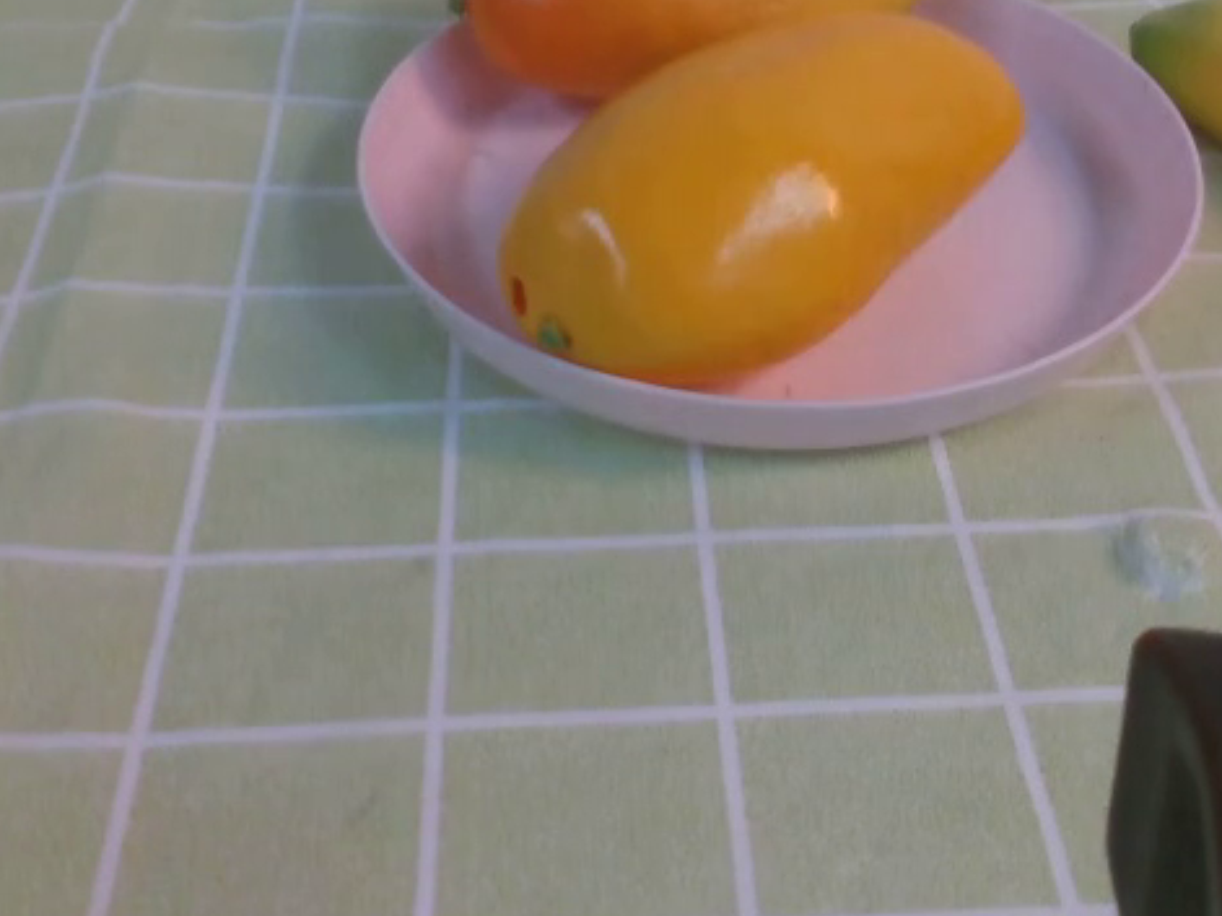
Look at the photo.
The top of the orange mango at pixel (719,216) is 2.3 inches above the work surface.
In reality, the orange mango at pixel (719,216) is 2.5 inches wide.
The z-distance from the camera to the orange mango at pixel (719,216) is 11.4 inches.
